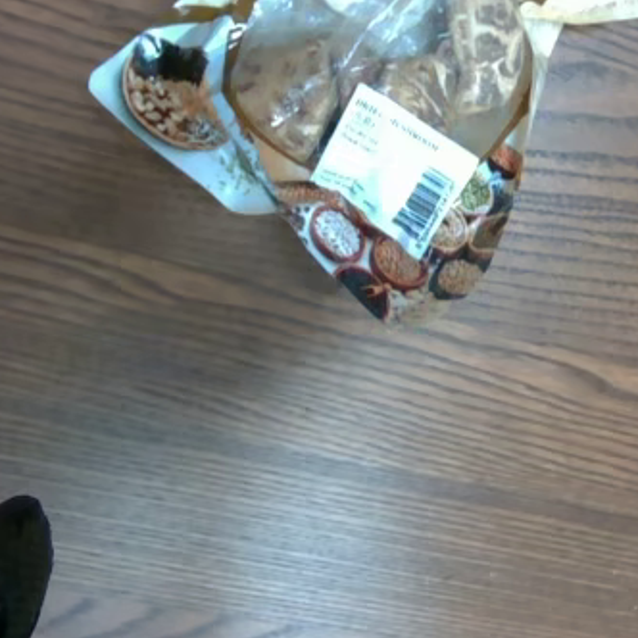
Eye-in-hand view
How far in the gripper's pointing direction does the snack bag at 331,89 lie beyond the fingertips in mm?
The gripper's remaining advance to be level with the snack bag at 331,89 is 138 millimeters.
Robot, how far up or down in your own frame do you need to shift to line up with the snack bag at 331,89 in mm?
The gripper-frame vertical offset from the gripper line to the snack bag at 331,89 comes out to 49 millimeters up.
Sideways distance, fingertips to the snack bag at 331,89 in mm?
In the left-right direction, the snack bag at 331,89 is displaced from the claw by 12 millimeters left.
